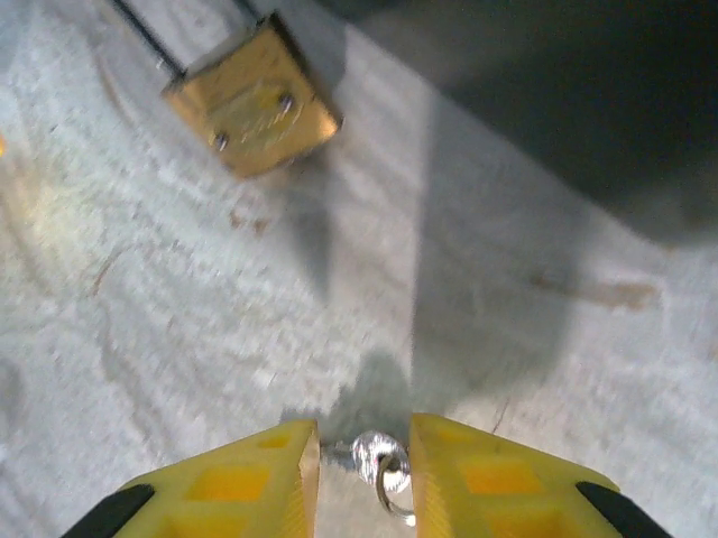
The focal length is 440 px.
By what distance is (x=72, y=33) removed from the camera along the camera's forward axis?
0.13m

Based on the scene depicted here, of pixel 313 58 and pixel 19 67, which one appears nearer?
pixel 313 58

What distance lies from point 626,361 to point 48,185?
163mm

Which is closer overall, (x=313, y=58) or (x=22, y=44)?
(x=313, y=58)

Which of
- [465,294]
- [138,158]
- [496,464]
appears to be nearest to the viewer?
[496,464]

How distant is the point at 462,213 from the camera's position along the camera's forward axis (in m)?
0.10

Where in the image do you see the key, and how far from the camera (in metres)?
(379, 462), 0.102 metres

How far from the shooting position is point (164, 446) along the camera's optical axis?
0.399 feet

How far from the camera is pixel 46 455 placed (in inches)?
5.37

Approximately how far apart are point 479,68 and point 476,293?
0.159 ft

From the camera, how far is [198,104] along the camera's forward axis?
92 mm

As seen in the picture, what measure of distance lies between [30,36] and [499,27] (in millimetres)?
142

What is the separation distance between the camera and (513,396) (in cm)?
9.3

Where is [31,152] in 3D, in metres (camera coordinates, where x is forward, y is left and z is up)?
(0.137, 0.104, 0.037)

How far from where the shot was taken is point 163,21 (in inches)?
4.73

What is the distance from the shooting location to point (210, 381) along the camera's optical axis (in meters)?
0.12

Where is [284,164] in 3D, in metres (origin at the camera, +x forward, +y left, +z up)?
(0.109, 0.019, 0.026)

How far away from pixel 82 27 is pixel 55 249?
0.221ft
